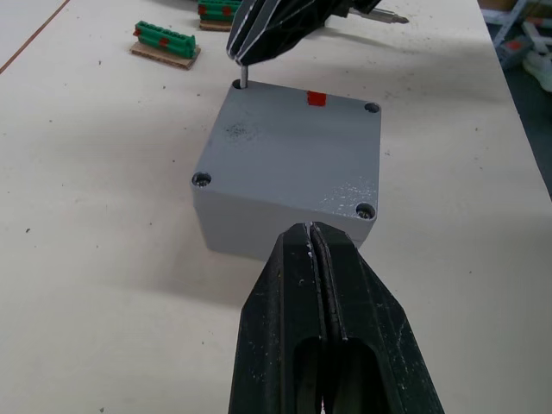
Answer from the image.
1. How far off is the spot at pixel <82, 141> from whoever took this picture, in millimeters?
209 millimeters
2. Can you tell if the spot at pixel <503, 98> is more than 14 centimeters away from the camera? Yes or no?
yes
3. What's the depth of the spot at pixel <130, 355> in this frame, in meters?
0.147 meters
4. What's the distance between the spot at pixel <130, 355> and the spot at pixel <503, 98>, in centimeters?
32.1 centimeters
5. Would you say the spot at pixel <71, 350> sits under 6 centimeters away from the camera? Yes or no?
no
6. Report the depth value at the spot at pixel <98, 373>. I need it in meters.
0.142 meters
